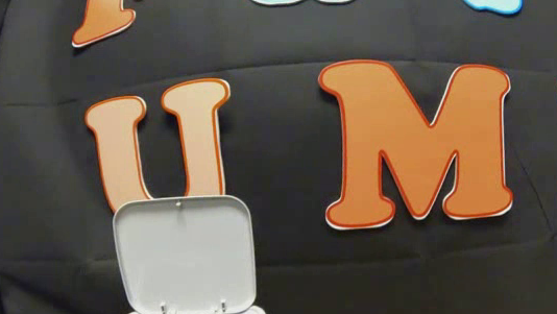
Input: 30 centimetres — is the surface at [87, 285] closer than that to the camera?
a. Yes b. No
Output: b
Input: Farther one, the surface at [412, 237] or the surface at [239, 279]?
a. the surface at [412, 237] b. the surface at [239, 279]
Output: a
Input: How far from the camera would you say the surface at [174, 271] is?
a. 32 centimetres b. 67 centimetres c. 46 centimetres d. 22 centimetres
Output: c
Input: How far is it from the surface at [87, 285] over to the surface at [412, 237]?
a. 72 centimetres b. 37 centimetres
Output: a
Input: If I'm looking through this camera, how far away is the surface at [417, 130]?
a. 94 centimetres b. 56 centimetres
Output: b
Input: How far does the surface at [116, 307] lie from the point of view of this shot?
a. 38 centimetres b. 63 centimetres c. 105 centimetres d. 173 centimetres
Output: b
